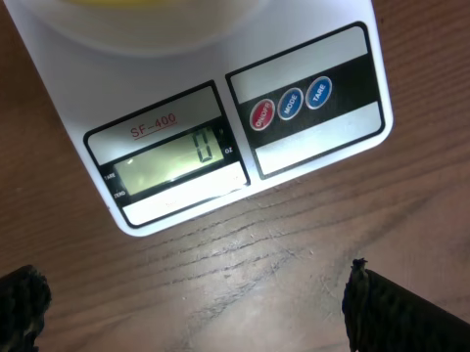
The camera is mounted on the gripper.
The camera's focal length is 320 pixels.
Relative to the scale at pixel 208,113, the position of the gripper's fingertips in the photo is lower.
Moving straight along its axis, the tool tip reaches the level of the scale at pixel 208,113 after 3 inches.
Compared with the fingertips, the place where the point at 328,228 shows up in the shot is higher.
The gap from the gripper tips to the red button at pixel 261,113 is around 4 inches.
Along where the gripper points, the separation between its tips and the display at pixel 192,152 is 3 inches.
